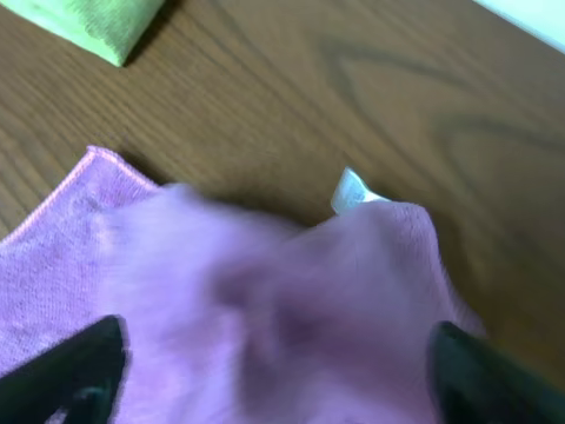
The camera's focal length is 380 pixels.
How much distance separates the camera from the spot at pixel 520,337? About 20.6 centimeters
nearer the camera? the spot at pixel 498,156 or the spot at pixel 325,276 The spot at pixel 325,276
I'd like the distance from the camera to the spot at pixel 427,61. About 25.5 centimeters
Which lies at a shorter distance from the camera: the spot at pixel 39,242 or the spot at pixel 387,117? The spot at pixel 39,242
